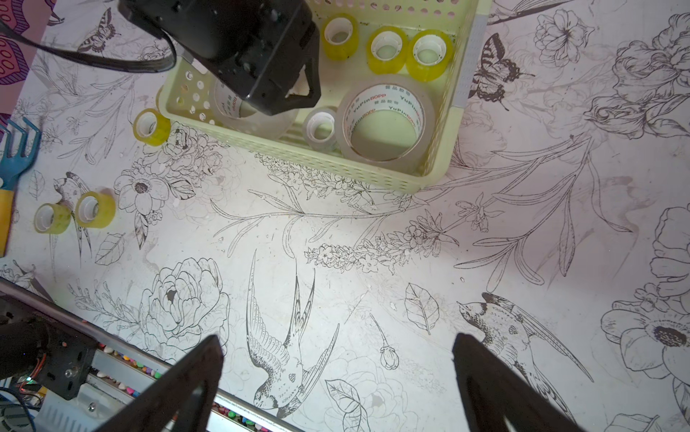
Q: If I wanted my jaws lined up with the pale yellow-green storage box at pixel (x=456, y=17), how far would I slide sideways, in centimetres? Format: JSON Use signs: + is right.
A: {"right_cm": 12.9}
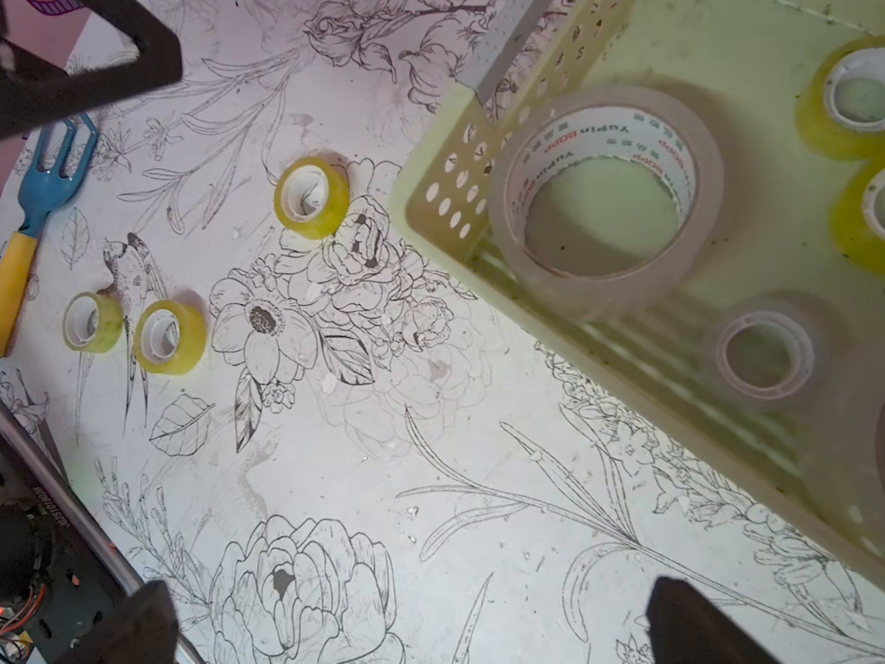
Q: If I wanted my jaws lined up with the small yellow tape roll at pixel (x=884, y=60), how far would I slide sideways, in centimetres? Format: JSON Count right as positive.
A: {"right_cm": 20.4}
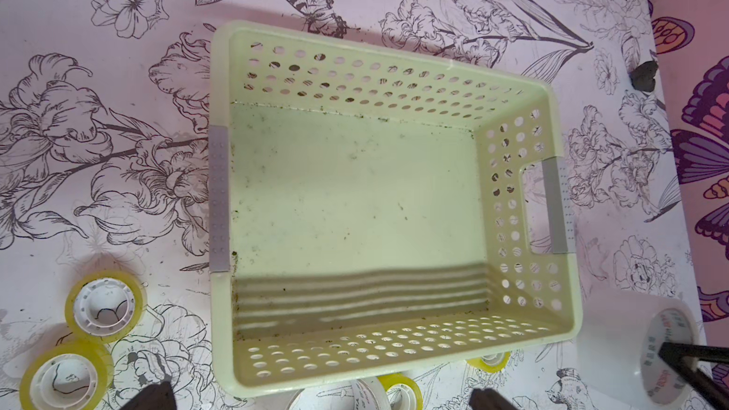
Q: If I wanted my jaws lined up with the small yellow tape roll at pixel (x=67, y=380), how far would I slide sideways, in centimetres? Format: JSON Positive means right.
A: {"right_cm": -17.4}
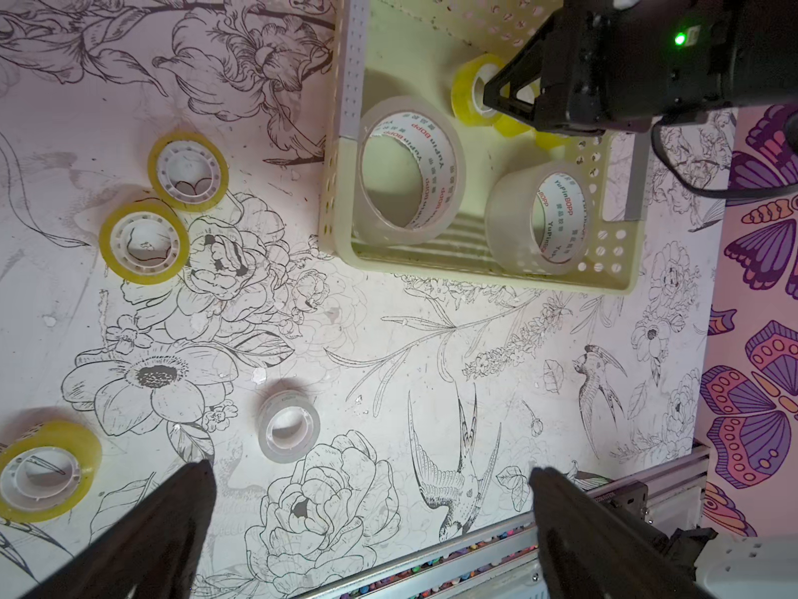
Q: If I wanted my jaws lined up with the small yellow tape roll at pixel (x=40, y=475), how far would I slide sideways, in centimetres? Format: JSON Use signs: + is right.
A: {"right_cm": -20.5}
